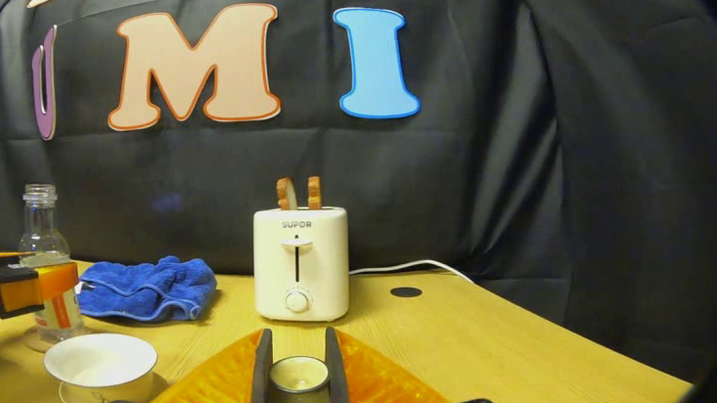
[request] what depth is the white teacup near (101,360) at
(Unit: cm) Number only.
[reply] 14.8
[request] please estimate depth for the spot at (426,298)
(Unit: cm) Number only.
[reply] 50.7
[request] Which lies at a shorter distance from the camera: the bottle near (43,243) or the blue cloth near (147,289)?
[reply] bottle
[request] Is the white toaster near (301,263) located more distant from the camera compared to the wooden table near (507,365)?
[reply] yes
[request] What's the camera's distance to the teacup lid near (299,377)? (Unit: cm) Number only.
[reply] 10.6
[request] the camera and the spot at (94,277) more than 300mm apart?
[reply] yes
